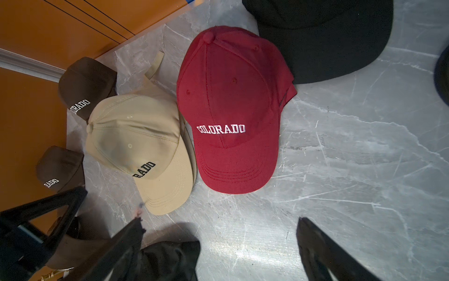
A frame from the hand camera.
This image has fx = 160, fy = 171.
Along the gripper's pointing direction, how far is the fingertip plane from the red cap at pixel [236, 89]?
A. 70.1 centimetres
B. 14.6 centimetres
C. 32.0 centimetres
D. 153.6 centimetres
B
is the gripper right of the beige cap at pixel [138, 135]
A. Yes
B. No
A
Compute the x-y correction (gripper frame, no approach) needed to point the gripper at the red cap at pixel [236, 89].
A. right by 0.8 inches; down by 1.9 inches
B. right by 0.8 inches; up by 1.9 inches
B
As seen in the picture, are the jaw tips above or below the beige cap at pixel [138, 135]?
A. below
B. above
A
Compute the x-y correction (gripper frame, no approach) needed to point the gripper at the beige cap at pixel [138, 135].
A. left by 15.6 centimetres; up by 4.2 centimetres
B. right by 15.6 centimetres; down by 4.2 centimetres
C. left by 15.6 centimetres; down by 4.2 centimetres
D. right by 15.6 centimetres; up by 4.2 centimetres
C
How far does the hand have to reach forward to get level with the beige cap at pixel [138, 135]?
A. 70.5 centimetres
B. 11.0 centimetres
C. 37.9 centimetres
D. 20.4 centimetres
D
